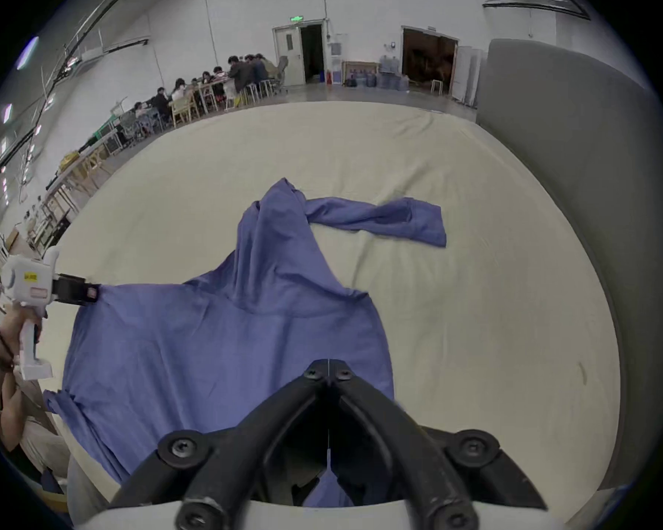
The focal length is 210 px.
Prompt: does the point at (339, 124) exceed 10 in in distance from the camera
Response: yes

Prompt: How far is the point at (274, 292) to the point at (495, 287)?
Response: 11.5 in

Prompt: How far apart are the point at (344, 156) and the point at (503, 282) in real space, point to point?
Response: 15.8 in

Prompt: How far off is the point at (503, 282) from whoever took this picture?
Response: 9.4 in

Prompt: What's the depth to the point at (495, 287)?
Response: 9.2 in

